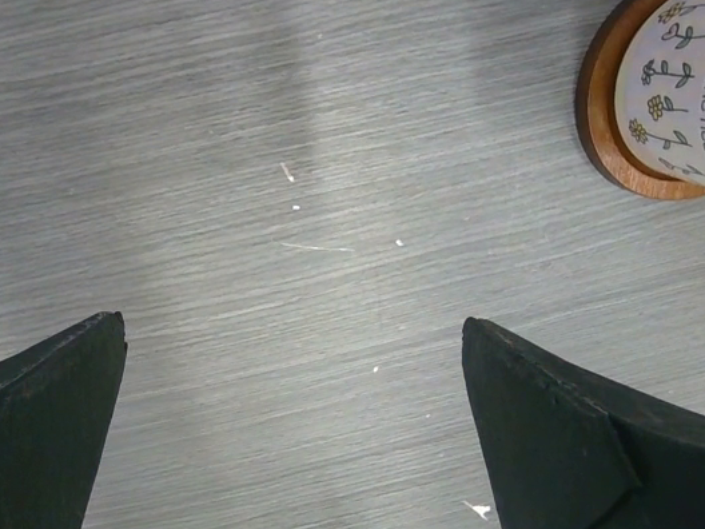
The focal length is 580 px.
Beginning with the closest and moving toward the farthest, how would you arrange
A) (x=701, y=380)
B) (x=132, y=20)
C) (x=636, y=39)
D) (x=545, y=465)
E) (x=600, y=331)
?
(x=545, y=465), (x=132, y=20), (x=636, y=39), (x=600, y=331), (x=701, y=380)

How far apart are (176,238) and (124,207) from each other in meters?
0.03

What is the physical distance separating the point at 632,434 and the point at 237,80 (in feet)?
0.74

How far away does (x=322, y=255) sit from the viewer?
293 millimetres

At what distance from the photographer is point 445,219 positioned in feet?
0.98

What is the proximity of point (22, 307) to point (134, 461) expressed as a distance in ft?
0.35

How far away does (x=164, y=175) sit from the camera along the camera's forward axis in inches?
10.40

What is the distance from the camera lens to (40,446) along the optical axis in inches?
3.83

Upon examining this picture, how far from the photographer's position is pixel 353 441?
33.6 centimetres

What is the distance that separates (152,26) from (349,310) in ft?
0.55

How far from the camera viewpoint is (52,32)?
0.768 feet

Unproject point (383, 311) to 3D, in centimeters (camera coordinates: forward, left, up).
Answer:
(31.0, -1.6, -2.5)

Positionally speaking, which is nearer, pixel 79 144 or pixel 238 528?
pixel 79 144

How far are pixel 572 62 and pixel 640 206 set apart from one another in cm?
8.8

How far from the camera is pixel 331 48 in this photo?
0.850 feet

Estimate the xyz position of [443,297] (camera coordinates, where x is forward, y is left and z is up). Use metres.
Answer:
(0.314, -0.048, -0.017)

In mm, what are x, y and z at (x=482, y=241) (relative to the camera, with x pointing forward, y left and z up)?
(306, -67, 12)

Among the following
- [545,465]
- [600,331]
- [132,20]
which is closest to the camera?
[545,465]

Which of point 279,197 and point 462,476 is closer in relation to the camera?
point 279,197

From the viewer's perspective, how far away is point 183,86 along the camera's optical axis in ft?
0.83

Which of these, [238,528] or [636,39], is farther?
[238,528]

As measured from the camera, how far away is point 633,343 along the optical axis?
13.66 inches

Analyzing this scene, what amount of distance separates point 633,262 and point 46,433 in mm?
310
